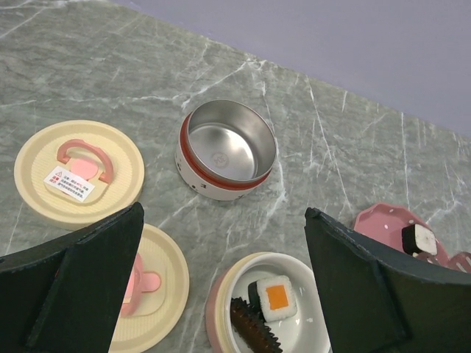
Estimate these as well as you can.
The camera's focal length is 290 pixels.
Input: If the pink handle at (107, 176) were knocked straight sideways toward the closer of the photo's left and right edges, which edge would it head for, left or right?
Output: left
Input: If the gripper moves left in the camera's view, relative to the pink handle is it heading away from it or toward it?
Output: toward it
